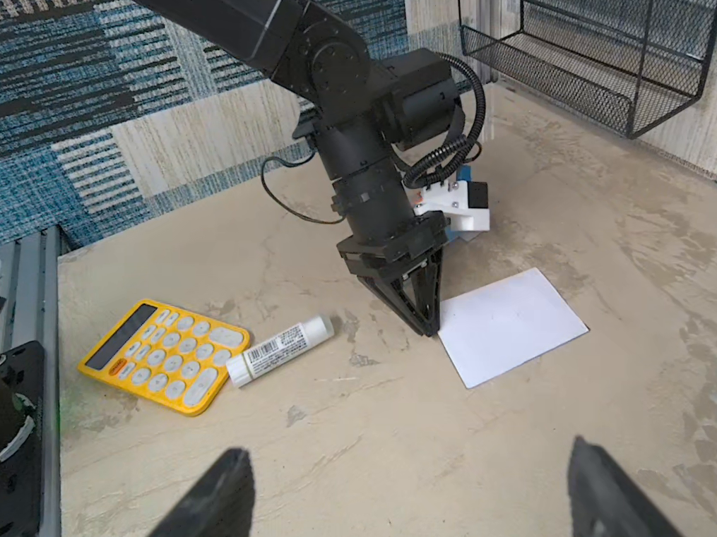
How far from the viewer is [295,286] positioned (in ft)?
1.746

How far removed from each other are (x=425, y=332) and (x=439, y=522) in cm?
14.6

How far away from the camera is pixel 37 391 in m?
0.490

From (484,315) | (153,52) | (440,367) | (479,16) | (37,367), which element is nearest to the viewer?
(440,367)

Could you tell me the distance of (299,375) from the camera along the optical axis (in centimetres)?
45.2

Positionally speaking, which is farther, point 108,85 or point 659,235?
point 108,85

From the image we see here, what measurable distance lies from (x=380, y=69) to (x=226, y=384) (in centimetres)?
29.3

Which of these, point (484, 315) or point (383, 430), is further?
point (484, 315)

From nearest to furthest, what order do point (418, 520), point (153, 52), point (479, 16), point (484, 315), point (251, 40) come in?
point (251, 40)
point (418, 520)
point (484, 315)
point (153, 52)
point (479, 16)

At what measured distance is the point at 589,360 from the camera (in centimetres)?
40.2

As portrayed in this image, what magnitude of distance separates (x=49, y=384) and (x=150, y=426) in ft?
0.416

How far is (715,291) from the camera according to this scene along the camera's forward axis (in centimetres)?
42.2

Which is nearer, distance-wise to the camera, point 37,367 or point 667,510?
point 667,510

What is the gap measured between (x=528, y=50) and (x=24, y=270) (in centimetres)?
75.6

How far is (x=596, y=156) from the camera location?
601 mm

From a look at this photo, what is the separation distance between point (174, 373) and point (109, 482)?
86mm

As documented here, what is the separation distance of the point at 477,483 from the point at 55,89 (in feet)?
2.065

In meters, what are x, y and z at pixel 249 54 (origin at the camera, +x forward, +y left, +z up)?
(0.304, 0.069, 0.129)

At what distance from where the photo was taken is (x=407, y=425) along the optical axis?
398 millimetres

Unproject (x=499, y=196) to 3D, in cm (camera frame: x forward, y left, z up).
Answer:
(57.8, -17.9, 8.5)

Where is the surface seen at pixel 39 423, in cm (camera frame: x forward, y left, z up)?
(46.5, 27.0, -12.0)

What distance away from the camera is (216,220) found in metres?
0.646

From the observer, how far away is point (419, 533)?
34.4 cm
